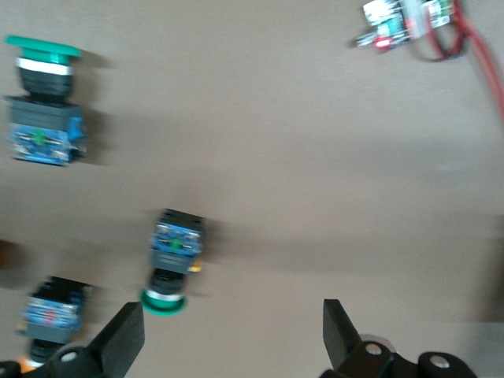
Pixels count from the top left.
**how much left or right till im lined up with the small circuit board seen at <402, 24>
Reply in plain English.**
Relative to the jaws, the side-to-side position of the small circuit board seen at <402, 24> is 11.4 cm right.

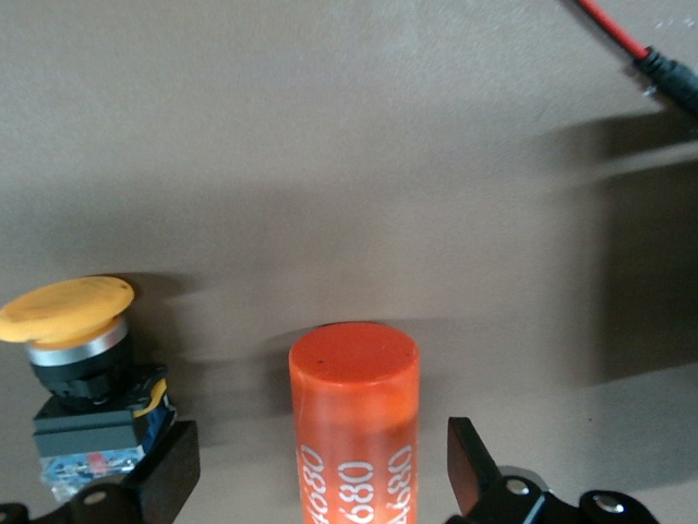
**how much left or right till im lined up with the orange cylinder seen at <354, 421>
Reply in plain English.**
Relative to the jaws, the side-to-side position of the orange cylinder seen at <354, 421> is 1.1 cm right.

